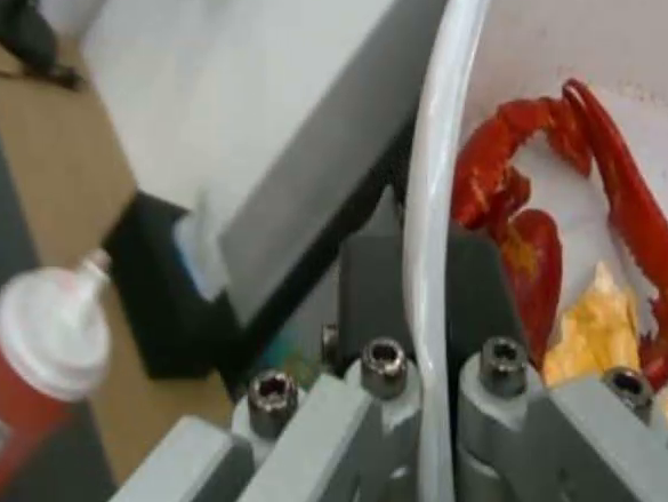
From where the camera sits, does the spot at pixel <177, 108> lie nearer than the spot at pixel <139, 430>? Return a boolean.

False

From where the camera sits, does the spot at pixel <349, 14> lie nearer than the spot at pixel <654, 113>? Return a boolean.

False

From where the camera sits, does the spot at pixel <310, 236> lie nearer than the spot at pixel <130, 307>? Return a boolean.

False

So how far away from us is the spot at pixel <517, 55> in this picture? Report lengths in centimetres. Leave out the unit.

18.0

